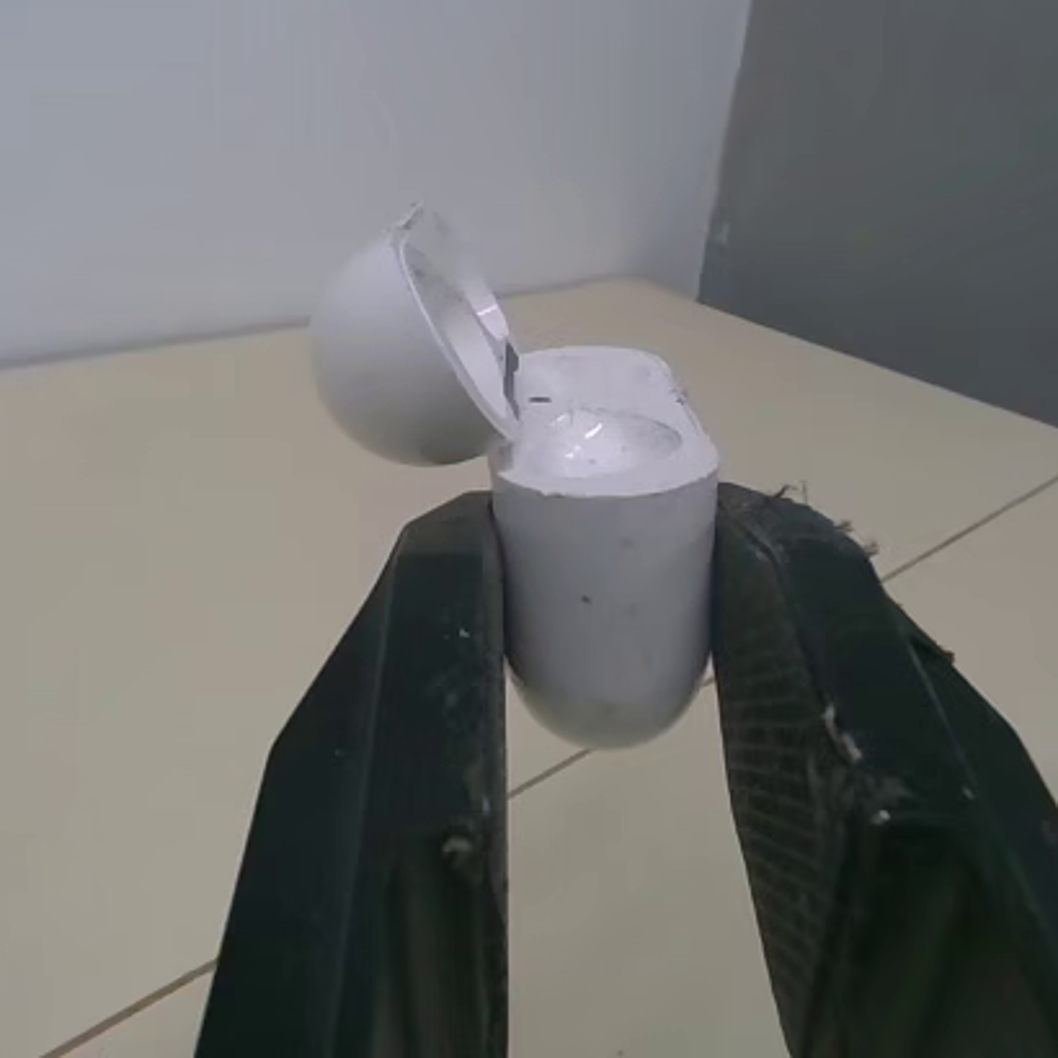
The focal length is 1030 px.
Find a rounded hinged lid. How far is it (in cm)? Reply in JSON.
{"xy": [411, 347], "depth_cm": 8.6}
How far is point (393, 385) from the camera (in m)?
0.09
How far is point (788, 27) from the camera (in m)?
0.83
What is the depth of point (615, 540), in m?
0.08
